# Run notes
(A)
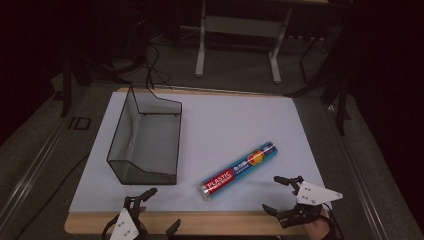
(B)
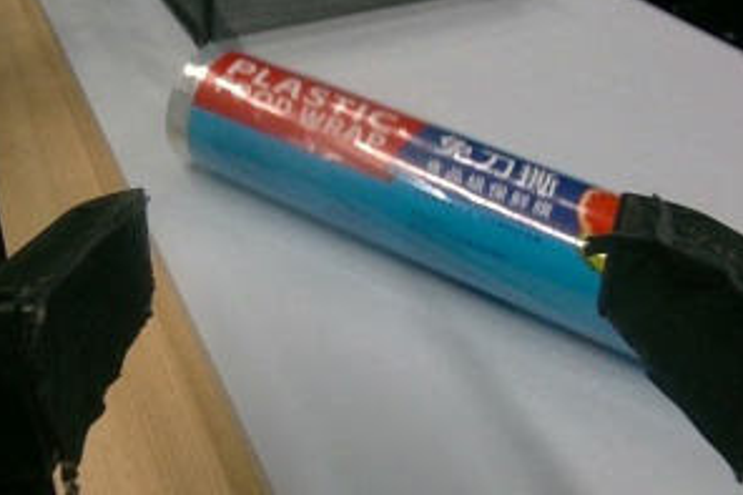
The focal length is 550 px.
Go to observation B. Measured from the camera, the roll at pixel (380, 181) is 22.5 cm away.
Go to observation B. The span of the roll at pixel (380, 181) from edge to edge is 5.7 cm.
